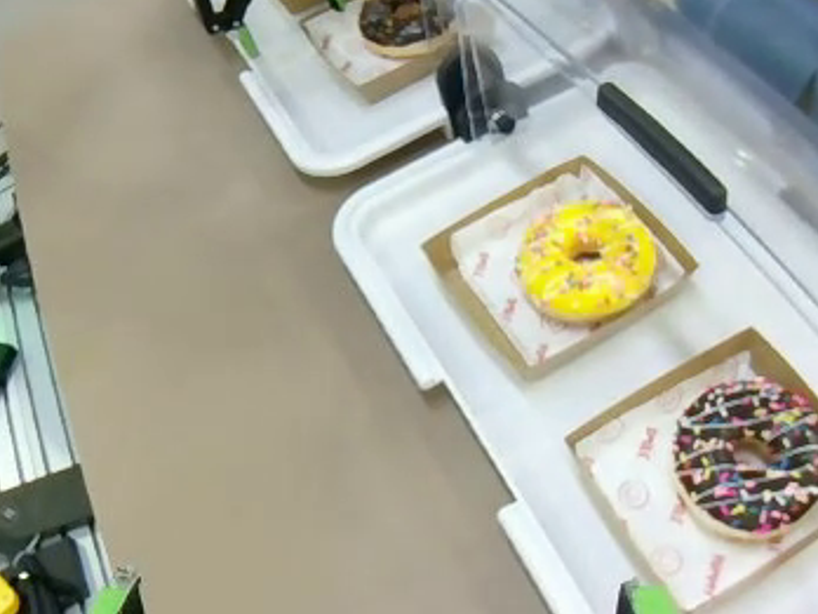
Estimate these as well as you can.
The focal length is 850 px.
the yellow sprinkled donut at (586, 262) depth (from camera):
0.541 metres
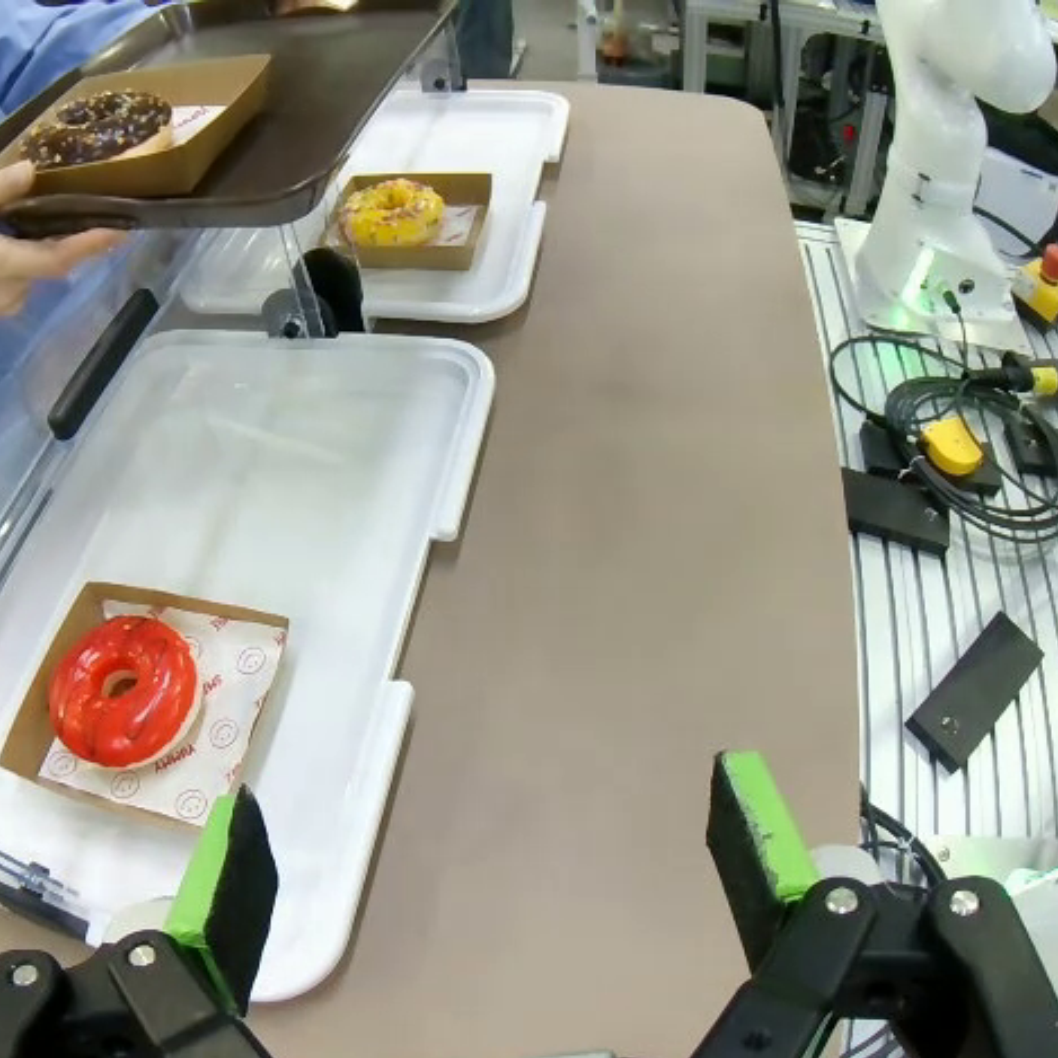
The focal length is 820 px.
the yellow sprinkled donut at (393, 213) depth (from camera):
0.696 metres
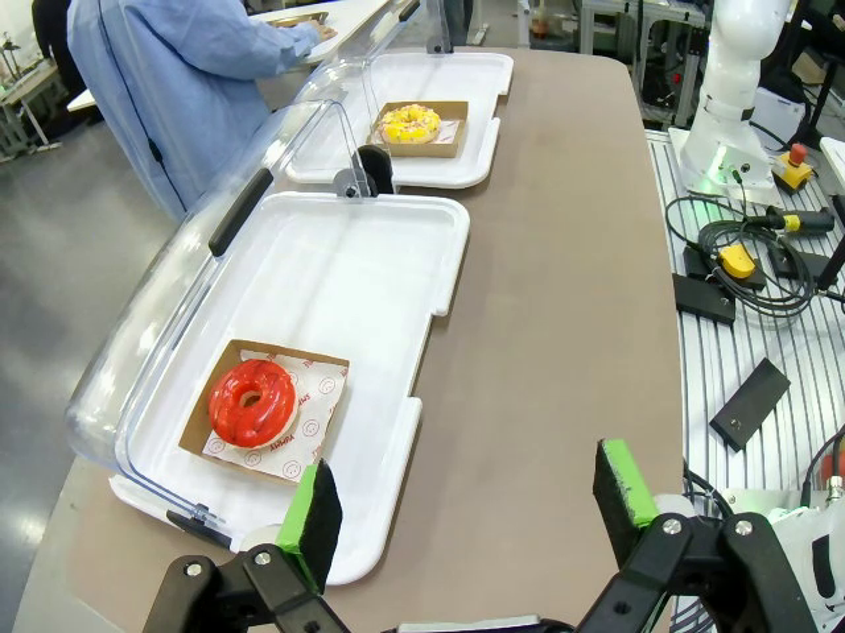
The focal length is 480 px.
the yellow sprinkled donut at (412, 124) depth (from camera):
0.696 metres
